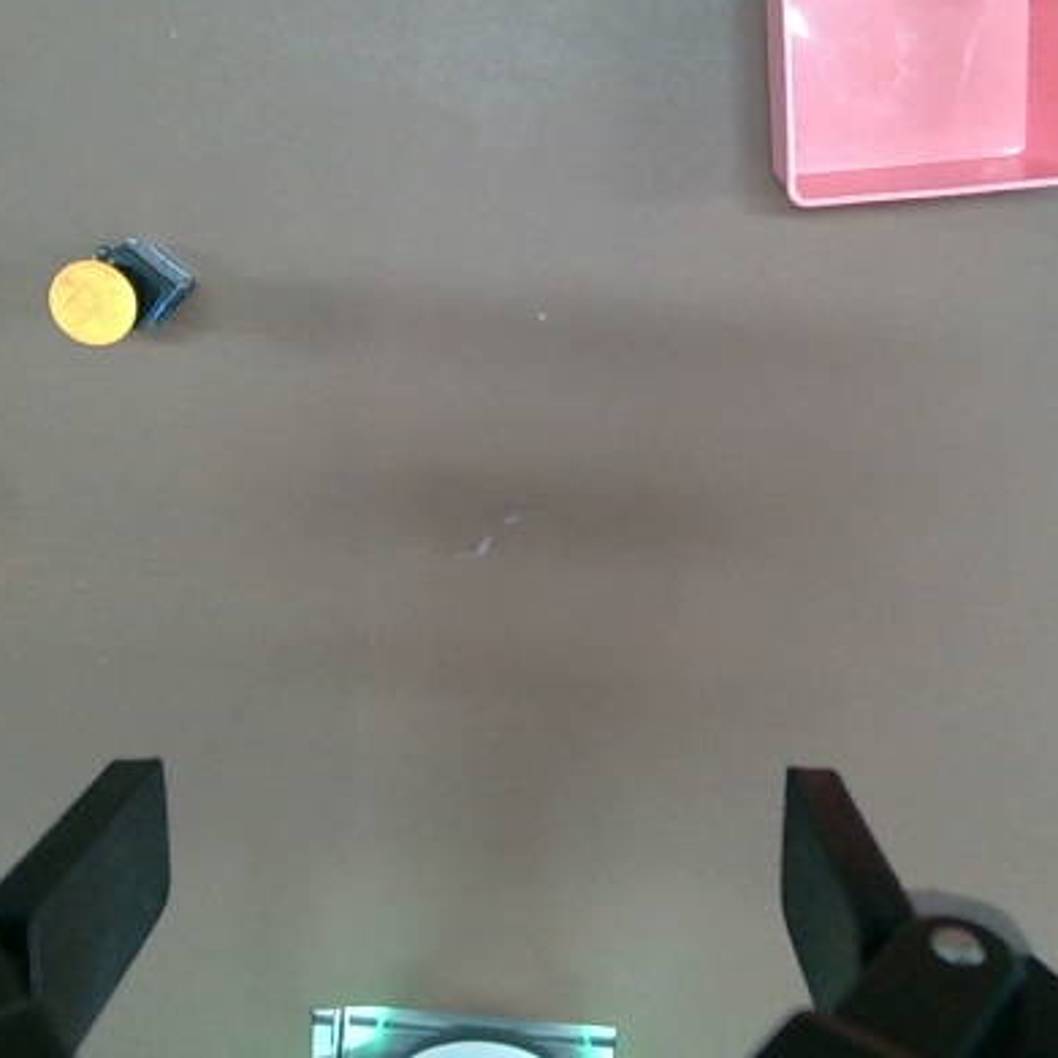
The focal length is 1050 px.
1. After spinning the image half a turn, is the pink box @ (x=942, y=66) on the right-hand side?
no
2. To remove the part of the pink box @ (x=942, y=66) from the shot by discarding one half, left or right, which half goes?
right
